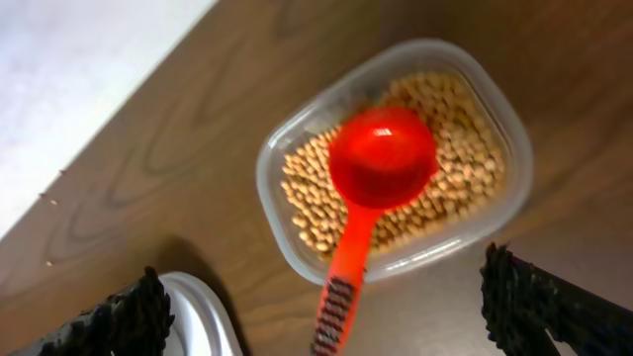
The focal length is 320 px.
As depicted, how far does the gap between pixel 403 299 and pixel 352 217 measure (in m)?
0.105

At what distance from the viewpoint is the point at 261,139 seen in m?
0.321

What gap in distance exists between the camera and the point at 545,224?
0.210 metres

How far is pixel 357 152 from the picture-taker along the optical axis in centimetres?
20.1

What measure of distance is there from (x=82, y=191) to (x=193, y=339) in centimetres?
31.4

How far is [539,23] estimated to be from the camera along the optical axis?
217 mm

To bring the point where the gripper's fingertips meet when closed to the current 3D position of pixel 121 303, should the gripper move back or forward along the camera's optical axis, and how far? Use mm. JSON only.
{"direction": "back", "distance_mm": 17}

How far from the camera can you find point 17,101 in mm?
355

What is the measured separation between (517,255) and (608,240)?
50 mm

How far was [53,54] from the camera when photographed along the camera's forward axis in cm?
32.8

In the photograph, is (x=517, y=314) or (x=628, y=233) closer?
(x=517, y=314)

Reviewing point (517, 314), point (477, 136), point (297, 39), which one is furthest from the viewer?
point (297, 39)

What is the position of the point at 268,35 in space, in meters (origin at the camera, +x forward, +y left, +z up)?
(0.324, 0.045, 0.143)

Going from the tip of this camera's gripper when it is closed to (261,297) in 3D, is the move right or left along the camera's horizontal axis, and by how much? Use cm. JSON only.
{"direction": "left", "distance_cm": 5.0}

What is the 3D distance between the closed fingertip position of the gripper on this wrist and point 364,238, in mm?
97

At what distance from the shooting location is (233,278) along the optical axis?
0.329 meters

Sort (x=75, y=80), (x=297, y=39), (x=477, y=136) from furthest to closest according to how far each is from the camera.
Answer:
(x=75, y=80) > (x=297, y=39) > (x=477, y=136)

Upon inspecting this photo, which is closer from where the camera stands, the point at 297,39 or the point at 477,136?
the point at 477,136

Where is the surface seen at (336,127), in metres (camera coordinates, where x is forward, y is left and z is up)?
(0.224, -0.016, 0.034)

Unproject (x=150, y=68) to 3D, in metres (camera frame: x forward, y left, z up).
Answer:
(0.401, 0.205, 0.135)

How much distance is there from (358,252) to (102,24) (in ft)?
1.121

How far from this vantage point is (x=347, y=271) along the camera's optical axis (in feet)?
0.613

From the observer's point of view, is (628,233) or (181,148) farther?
(181,148)

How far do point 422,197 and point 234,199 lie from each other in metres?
0.199

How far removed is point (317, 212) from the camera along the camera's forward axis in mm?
227

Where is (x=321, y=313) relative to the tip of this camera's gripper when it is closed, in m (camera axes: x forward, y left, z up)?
(0.094, -0.005, -0.047)

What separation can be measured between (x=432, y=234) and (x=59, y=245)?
56.4 cm
